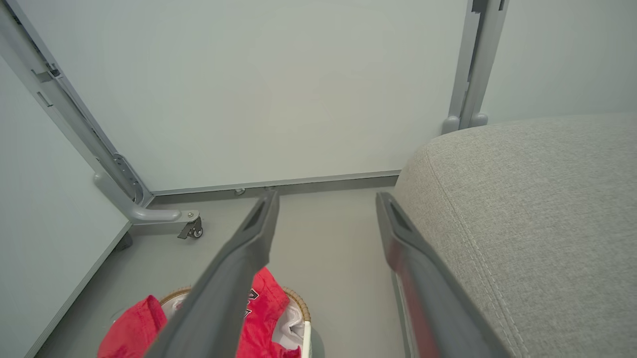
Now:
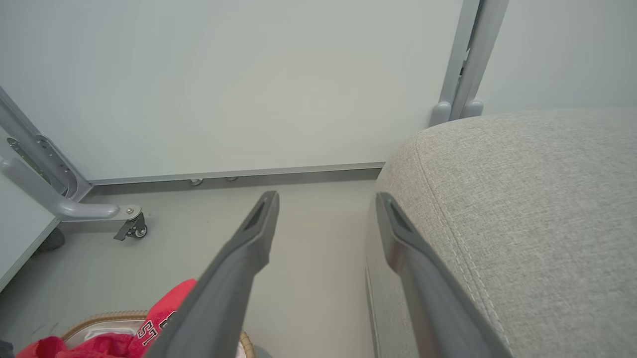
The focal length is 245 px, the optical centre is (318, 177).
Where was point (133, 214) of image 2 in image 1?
[193, 217]
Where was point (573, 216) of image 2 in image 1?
[528, 188]
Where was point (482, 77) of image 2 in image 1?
[484, 93]
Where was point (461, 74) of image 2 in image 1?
[467, 89]
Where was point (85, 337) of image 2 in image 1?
[173, 305]
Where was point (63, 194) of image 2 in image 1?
[133, 201]
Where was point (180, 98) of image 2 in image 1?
[234, 122]
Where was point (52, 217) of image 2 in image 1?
[126, 220]
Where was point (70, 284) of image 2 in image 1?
[141, 276]
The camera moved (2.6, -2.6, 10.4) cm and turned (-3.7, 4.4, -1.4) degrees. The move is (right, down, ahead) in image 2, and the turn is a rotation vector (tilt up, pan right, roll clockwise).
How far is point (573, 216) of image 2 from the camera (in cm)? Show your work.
In image 1: (528, 188)
Lens distortion: too large to triangulate
Depth ≈ 15.6 cm
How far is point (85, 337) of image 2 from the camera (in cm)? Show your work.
In image 1: (173, 305)
Lens distortion: too large to triangulate
Depth ≈ 31.9 cm
